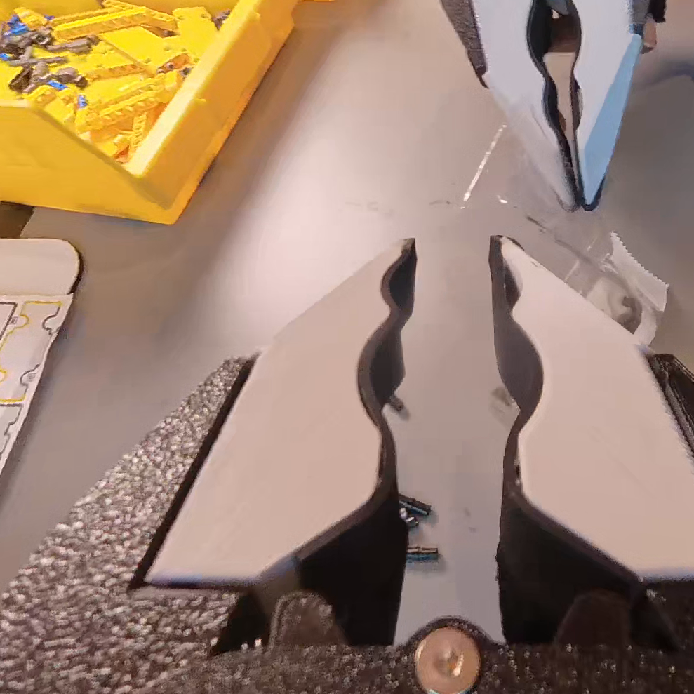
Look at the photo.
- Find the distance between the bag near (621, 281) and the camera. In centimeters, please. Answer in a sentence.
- The distance from the camera to the bag near (621, 281) is 23.3 cm.
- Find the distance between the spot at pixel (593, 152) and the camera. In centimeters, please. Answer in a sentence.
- The distance from the camera to the spot at pixel (593, 152) is 19.7 cm.
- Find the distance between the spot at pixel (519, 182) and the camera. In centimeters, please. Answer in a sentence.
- The distance from the camera to the spot at pixel (519, 182) is 29.6 cm.
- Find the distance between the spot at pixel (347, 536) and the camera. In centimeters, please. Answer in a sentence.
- The distance from the camera to the spot at pixel (347, 536) is 7.1 cm.
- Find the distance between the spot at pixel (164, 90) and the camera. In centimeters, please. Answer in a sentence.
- The distance from the camera to the spot at pixel (164, 90) is 39.3 cm.
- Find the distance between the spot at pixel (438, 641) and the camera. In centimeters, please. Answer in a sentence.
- The distance from the camera to the spot at pixel (438, 641) is 5.6 cm.
